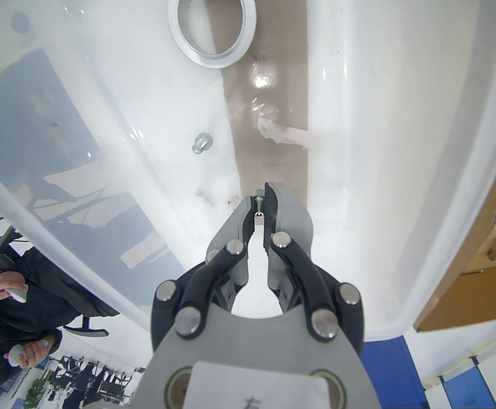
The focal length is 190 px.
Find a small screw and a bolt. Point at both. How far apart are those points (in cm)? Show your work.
Small screw: at (259, 206), depth ≈ 12.5 cm
Bolt: at (202, 144), depth ≈ 14.4 cm
Offset in the image plane ≈ 6.5 cm
Depth offset = 14.4 − 12.5 = 1.9 cm
Straight-line distance = √(offset in the image plane² + depth offset²) = √(6.5² + 1.9²) = 6.8 cm
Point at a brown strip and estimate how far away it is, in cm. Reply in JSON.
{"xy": [271, 96], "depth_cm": 13.2}
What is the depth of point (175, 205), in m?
0.19
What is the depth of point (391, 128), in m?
0.14
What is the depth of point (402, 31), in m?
0.11
